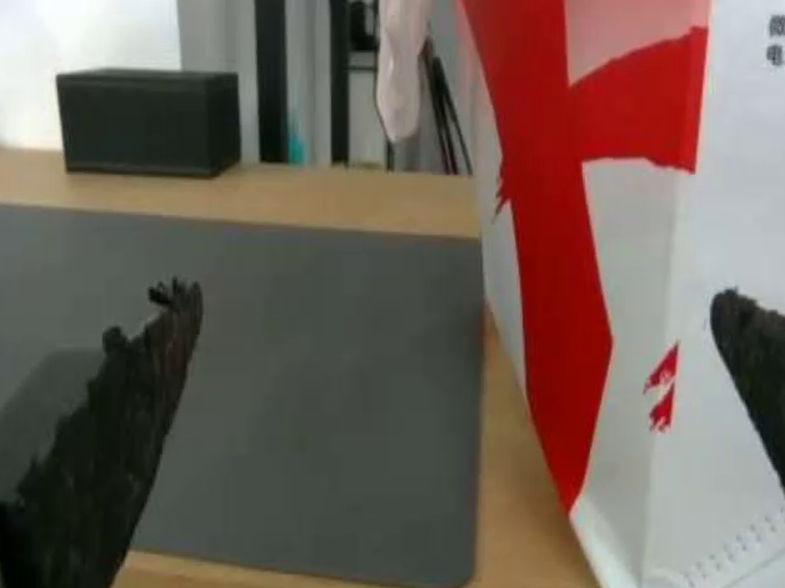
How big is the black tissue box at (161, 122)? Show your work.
Physical size ≈ 22.8 cm
Opposite edges: (60, 118), (238, 125)
Size in pixels = √((238 − 60)² + (125 − 118)²) = 178 px
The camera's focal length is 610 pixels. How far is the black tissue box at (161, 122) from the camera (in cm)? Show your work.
Distance from the camera = focal length × physical size ÷ size in pixels = 610 × 22.8 ÷ 178 = 78.1 cm
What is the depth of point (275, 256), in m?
0.566
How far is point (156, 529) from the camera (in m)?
0.283
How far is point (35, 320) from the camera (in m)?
0.436
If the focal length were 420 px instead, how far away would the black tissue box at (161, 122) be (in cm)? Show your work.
Distance from the camera = focal length × physical size ÷ size in pixels = 420 × 22.8 ÷ 178 = 53.8 cm
